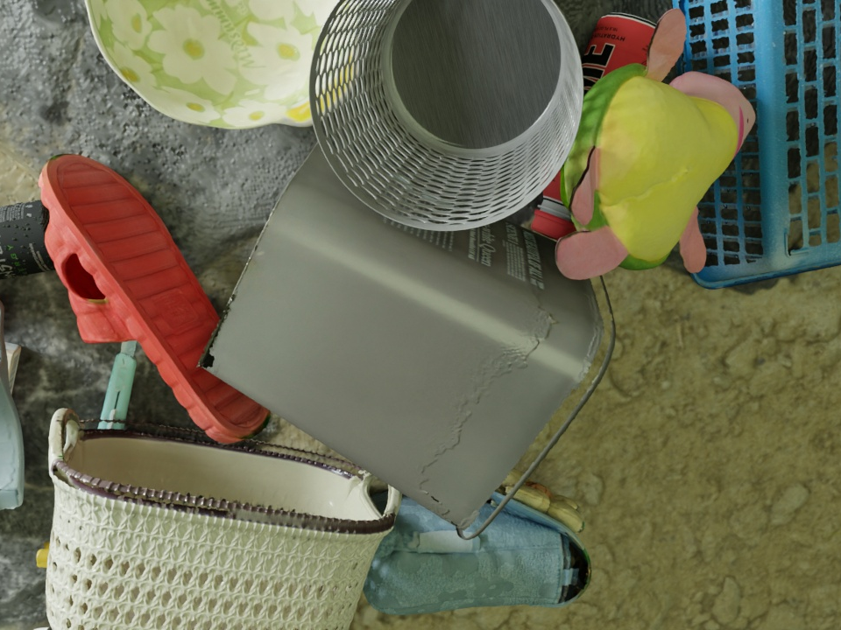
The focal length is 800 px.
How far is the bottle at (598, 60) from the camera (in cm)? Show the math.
Edges: (631, 15), (543, 235)
Physical span across the line of sight ≈ 18.9 cm
Span in the image = sqrt((631 - 543)^2 + (235 - 15)^2) = 237 px
Distance = focal length * physical span / span in the image = 800 * 18.9 / 237 = 63.8 cm
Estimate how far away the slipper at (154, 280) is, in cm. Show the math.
Edges: (54, 158), (223, 442)
Physical span across the line of sight ≈ 24.0 cm
Span in the image = sqrt((223 - 54)^2 + (442 - 158)^2) = 330 px
Distance = focal length * physical span / span in the image = 800 * 24.0 / 330 = 58.2 cm
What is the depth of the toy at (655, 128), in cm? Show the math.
Edges: (677, 8), (580, 279)
Physical span across the line of sight ≈ 20.3 cm
Span in the image = sqrt((677 - 580)^2 + (279 - 8)^2) = 288 px
Distance = focal length * physical span / span in the image = 800 * 20.3 / 288 = 56.4 cm
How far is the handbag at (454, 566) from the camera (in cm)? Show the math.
Edges: (369, 569), (591, 569)
Physical span across the line of sight ≈ 18.6 cm
Span in the image = 591 - 369 = 222 px
Distance = focal length * physical span / span in the image = 800 * 18.6 / 222 = 67.0 cm
